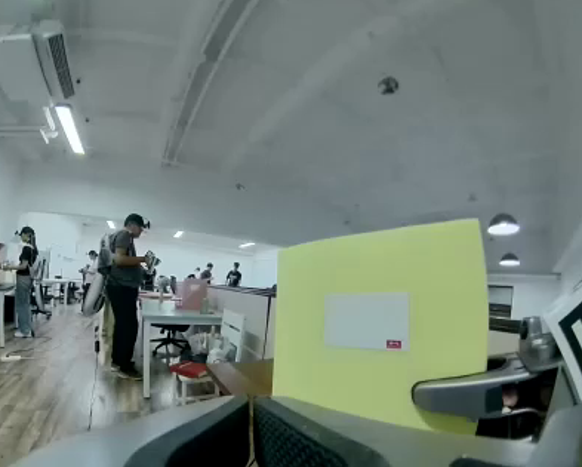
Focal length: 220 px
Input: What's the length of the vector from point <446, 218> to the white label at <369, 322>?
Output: A straight line from point <446, 218> to the white label at <369, 322> would be 5.8 m long.
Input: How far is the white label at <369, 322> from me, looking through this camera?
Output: From where the picture was taken, the white label at <369, 322> is about 0.2 m away.
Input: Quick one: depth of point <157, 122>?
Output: The distance from the camera to point <157, 122> is 2.9 m.
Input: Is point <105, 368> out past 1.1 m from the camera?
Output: yes
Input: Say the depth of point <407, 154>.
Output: The range from the camera to point <407, 154> is 3.7 m.
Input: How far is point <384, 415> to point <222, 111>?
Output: Point <222, 111> lies at a distance from point <384, 415> of about 3.6 m.
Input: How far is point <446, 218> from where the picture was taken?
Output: From the lens, point <446, 218> is about 4.9 m away.
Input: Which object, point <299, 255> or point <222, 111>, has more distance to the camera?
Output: Of the two, point <299, 255> and point <222, 111>, the farther is point <222, 111>.
